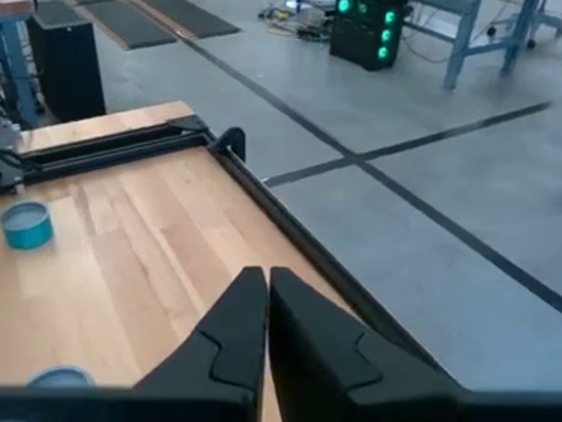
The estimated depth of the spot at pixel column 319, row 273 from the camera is 0.6 m.
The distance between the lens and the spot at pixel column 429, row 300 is 1.8 m.
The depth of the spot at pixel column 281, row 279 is 0.1 m.
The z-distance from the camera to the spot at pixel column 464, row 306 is 1.8 m.
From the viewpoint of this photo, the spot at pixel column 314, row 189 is 2.4 m away.
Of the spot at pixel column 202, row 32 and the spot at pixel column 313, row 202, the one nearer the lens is the spot at pixel column 313, row 202.
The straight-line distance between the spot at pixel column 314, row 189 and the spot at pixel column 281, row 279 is 2.3 m.
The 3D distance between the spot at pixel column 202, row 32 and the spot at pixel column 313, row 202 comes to 2.6 m.
